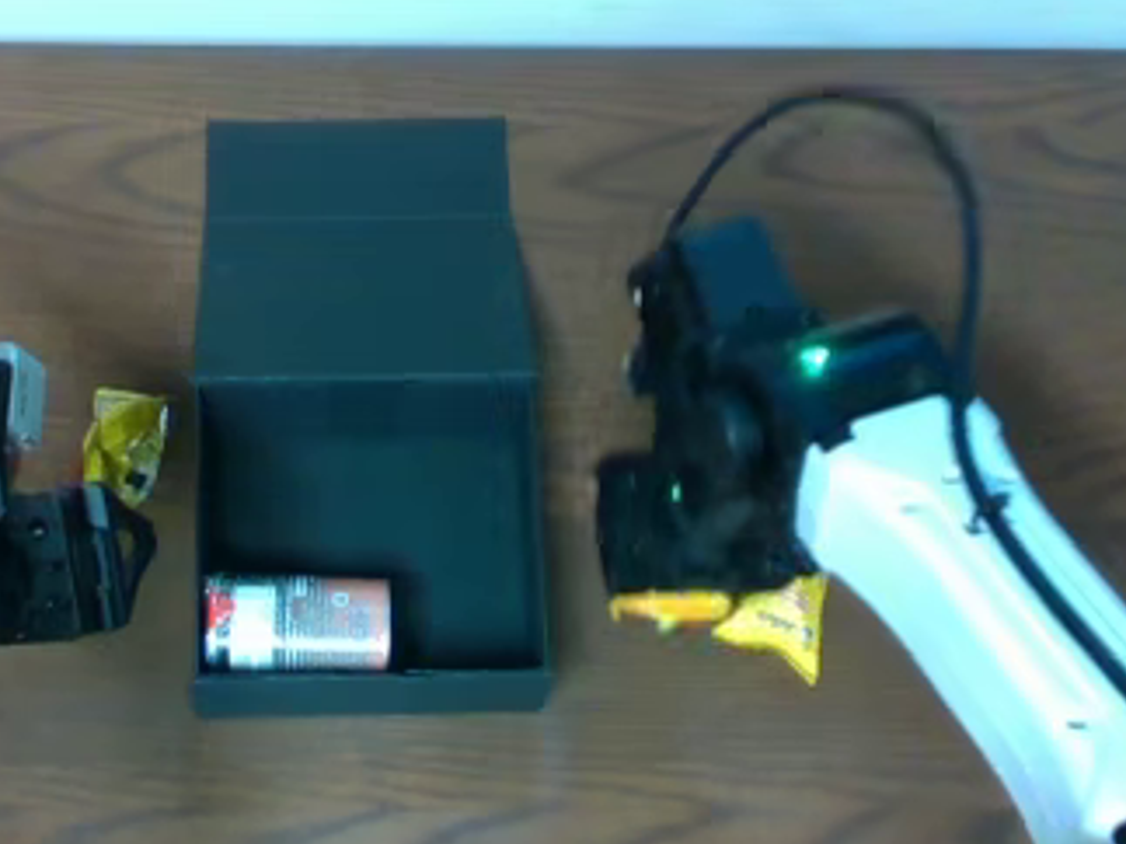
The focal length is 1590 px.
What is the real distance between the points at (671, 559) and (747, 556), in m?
0.047
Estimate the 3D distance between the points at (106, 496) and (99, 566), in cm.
3.1
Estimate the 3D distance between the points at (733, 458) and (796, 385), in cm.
3.4
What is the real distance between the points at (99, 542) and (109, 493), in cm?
2.2
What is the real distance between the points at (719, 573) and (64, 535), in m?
0.297
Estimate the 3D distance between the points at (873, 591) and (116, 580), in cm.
32.4
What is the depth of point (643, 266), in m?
0.669
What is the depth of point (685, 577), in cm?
74.1
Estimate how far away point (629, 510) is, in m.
0.745
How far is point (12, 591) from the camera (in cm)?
67.7
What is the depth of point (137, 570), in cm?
74.5
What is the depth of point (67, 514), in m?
0.676
